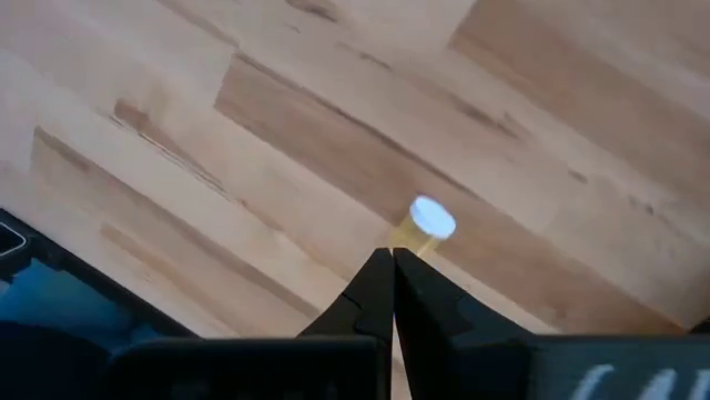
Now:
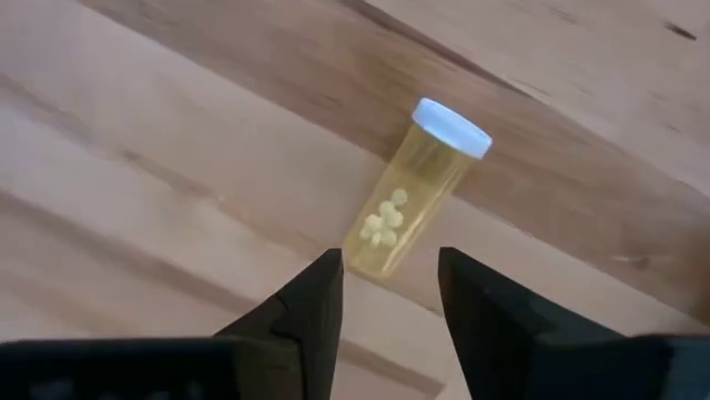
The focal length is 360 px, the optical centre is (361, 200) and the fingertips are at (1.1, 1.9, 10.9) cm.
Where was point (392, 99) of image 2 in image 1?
[402, 192]
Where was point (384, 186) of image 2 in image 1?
[393, 239]
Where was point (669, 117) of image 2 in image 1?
[573, 225]
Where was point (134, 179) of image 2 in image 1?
[242, 214]
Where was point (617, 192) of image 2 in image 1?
[543, 265]
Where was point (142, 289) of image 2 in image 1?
[233, 279]
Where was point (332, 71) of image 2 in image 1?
[367, 171]
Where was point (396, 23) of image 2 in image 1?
[407, 150]
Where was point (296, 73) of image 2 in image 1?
[345, 170]
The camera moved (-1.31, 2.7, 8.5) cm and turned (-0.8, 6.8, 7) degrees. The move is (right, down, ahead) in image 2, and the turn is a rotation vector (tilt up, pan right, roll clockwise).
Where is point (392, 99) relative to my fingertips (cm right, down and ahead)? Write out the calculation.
Match in image 1: (402, 192)
Lens distortion: small
With the camera's turn undone = (402, 192) rotated by (0.8, -6.8, -7) degrees = (358, 185)
Disparity in y = 185 - 99 = 86 px
Pixels from centre = 185 - 200 = -15 px
Depth = (focal length * move down - pixels from centre * move ahead) / disparity = (360 * 2.7 - (-15) * 8.5) / 86 = (972 - (-127.5)) / 86 = 1099.5 / 86 = 12.8 cm
Right of the camera = (x - centre x) * depth / focal length = (392 - 361) * 12.8 / 360 = 1.1 cm
Down from the camera = (y - centre y) * depth / focal length = (99 - 200) * 12.8 / 360 = -3.6 cm
Offset = (right, down, depth) - fingertips = (1.1, -3.6, 12.8) - (1.1, 1.9, 10.9) = (0.0, -5.5, 1.9) cm
Between the fingers? no
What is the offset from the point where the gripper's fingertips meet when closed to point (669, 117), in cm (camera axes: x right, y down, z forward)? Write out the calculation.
Match in image 1: (573, 225)
Lens distortion: small
With the camera's turn undone = (573, 225) rotated by (0.8, -6.8, -7) degrees = (520, 197)
Disparity in x = 520 - 669 = -149 px
Pixels from centre = 520 - 361 = 159 px
Depth = (focal length * move right - pixels from centre * move ahead) / disparity = (360 * (-1.31) - 159 * 8.5) / (-149) = (-471.6 - 1351.5) / (-149) = -1823.1 / (-149) = 12.2 cm
Right of the camera ≈ 10.6 cm
Down from the camera ≈ -2.8 cm
Offset = (right, down, depth) - fingertips = (10.6, -2.8, 12.2) - (1.1, 1.9, 10.9) = (9.5, -4.7, 1.3) cm
Between the fingers? no
